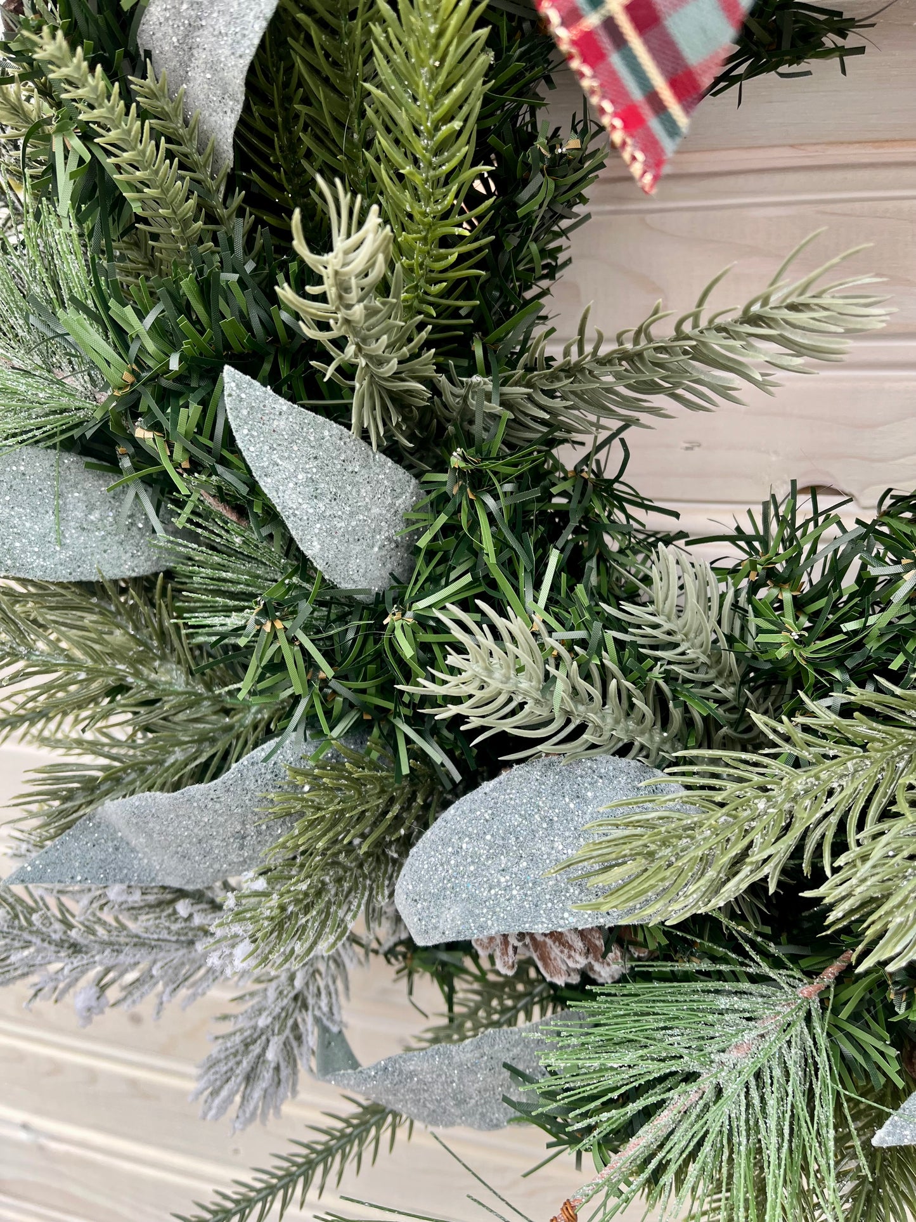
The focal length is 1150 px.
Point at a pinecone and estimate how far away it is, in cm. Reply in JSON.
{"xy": [557, 954], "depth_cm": 36.1}
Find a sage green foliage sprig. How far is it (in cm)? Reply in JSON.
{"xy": [676, 359], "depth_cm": 28.7}
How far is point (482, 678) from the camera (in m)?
0.281
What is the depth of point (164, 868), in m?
0.364
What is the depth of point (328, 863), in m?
0.342
